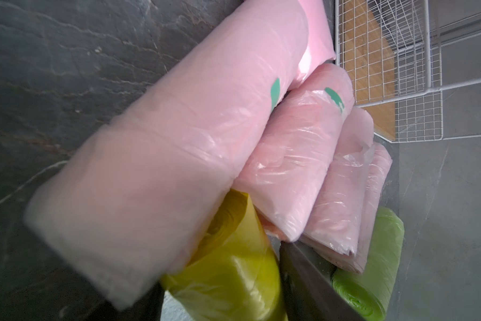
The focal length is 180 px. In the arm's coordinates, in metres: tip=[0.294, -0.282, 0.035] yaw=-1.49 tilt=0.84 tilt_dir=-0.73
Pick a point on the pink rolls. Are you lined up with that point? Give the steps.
Pink rolls: pixel (190, 133)
Spot straight below the gripper: (224, 255)
Error right in the image ≈ -0.032 m
Error up in the image ≈ 0.055 m
Image right, in the arm's axes = (cos(yaw), sin(yaw)) = (cos(-1.49), sin(-1.49)) = (0.081, -0.997)
Image up, in the arm's axes = (-sin(yaw), cos(yaw)) = (0.997, 0.081)
Move = error right × image right + error up × image up = -0.032 × (0.081, -0.997) + 0.055 × (0.997, 0.081) = (0.052, 0.036) m
Goal = tip + move = (0.294, -0.282) + (0.052, 0.036) = (0.346, -0.246) m
Length of the move = √(0.052² + 0.036²) = 0.063 m
Lined up (within 0.02 m)? 0.063 ≥ 0.02, so no
